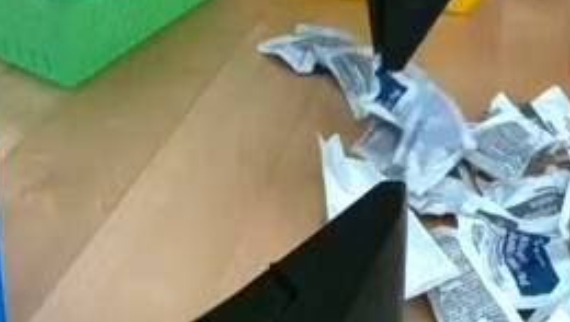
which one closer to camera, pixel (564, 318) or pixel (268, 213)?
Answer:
Pixel (564, 318)
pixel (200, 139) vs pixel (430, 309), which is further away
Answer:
Pixel (200, 139)
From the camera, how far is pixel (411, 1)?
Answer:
32.6cm
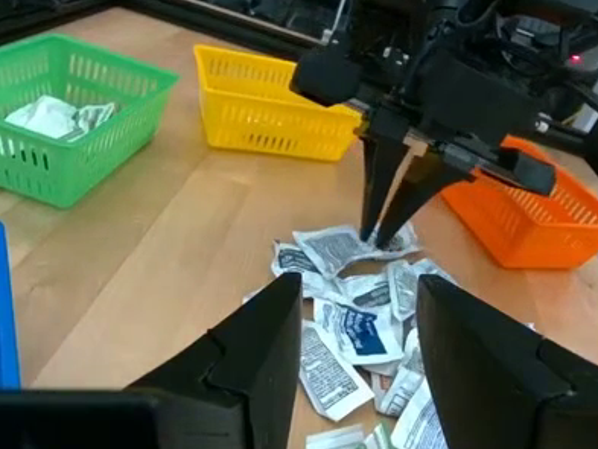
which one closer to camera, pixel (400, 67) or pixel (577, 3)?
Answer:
Pixel (577, 3)
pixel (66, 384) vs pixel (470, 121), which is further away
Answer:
Pixel (470, 121)
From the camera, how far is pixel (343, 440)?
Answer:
22.5cm
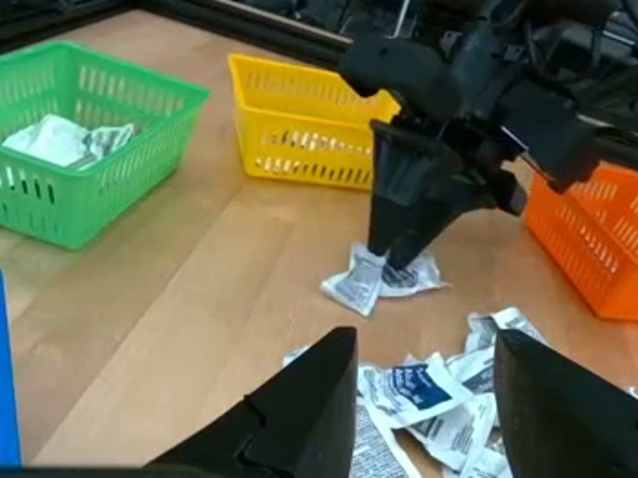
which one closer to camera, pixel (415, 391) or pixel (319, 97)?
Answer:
Pixel (415, 391)
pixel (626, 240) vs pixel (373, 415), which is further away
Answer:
Pixel (626, 240)
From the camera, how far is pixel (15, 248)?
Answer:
31.4cm
